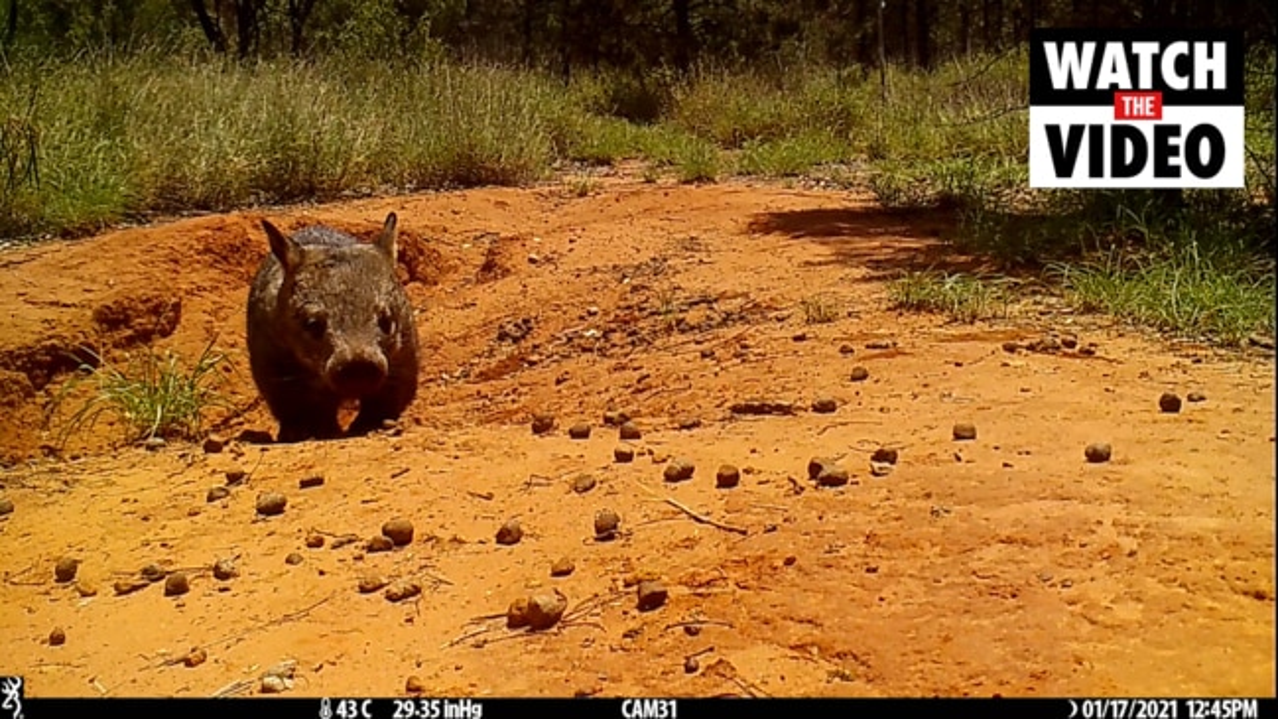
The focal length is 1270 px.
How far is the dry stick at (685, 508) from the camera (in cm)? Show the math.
Edge pixels: (639, 487), (747, 534)
Physical span ≈ 27.6 cm
Span in the image = √((747 − 639)² + (534 − 487)²) = 118 px
Depth = focal length × physical span / span in the image = 1270 × 27.6 / 118 = 297.1 cm
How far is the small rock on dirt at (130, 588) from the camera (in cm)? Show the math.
Edge pixels: (113, 586), (153, 582)
Physical span ≈ 10.1 cm
Span in the image = √((153 − 113)² + (586 − 582)²) = 40 px
Depth = focal length × physical span / span in the image = 1270 × 10.1 / 40 = 320.7 cm
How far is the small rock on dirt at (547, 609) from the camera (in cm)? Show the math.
Edge pixels: (526, 609), (566, 609)
Physical span ≈ 8.0 cm
Span in the image = 566 − 526 = 40 px
Depth = focal length × physical span / span in the image = 1270 × 8.0 / 40 = 254.0 cm
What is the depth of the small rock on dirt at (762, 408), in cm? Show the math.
Edge pixels: (729, 408), (796, 407)
Physical span ≈ 20.5 cm
Span in the image = √((796 − 729)² + (408 − 407)²) = 67 px
Depth = focal length × physical span / span in the image = 1270 × 20.5 / 67 = 388.6 cm
